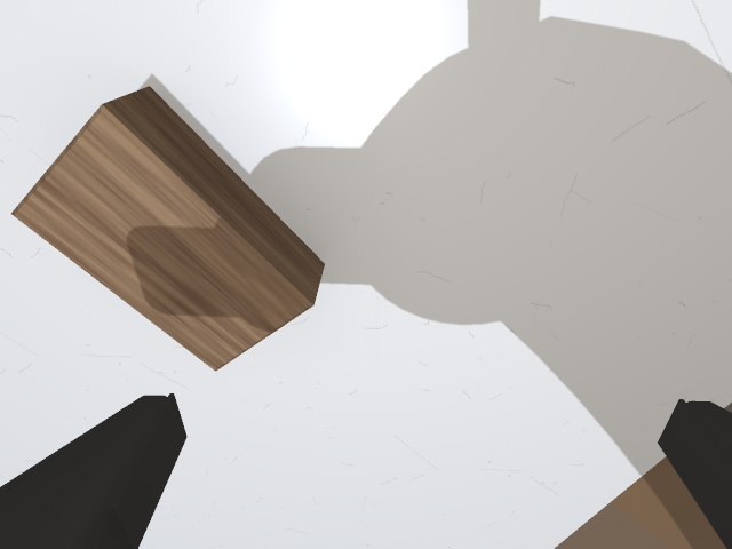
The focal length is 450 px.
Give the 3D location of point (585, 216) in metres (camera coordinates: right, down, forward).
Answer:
(0.062, -0.016, 0.127)

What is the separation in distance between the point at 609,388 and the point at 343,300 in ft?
0.335

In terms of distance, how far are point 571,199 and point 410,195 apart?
4.5 cm

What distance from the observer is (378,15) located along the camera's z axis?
0.103 metres

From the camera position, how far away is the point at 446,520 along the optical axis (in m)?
0.214

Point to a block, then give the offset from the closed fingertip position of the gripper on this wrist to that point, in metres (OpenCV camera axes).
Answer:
(172, 230), offset (-0.059, -0.039, 0.022)

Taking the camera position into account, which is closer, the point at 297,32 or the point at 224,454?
the point at 297,32

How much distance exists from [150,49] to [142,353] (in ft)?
0.349

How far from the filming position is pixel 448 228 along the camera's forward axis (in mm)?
131

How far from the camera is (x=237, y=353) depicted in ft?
0.428

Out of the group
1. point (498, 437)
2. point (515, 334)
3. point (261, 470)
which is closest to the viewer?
point (515, 334)

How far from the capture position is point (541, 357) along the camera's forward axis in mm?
156

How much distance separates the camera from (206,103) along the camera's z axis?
0.382 ft

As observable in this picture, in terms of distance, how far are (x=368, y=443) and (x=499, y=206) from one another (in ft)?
0.373

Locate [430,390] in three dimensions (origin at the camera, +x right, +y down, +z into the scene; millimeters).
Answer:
(24, 44, 168)

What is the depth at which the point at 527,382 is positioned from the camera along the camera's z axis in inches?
6.40

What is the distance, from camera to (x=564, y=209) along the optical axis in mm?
126

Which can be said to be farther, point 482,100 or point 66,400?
point 66,400
